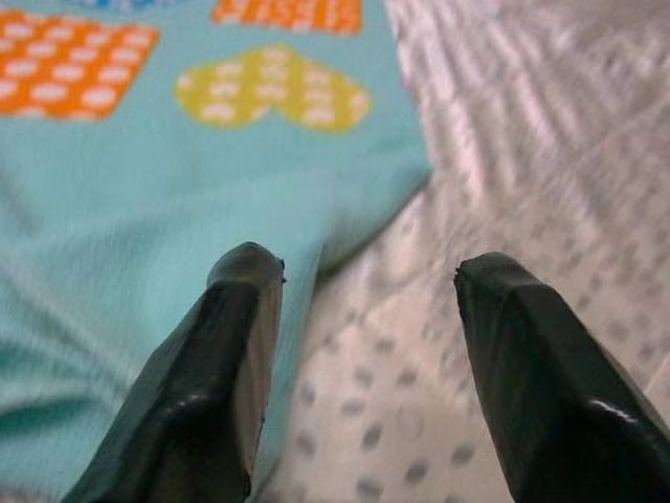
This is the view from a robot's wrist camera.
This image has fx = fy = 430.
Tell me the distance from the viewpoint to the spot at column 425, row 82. ~0.338 meters
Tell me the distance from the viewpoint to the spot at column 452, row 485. ~0.139 meters
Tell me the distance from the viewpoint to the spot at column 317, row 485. ~0.133 meters
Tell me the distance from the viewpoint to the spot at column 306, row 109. ~0.278 meters
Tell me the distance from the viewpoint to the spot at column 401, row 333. ~0.175 meters
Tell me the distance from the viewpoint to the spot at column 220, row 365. ~0.061 meters
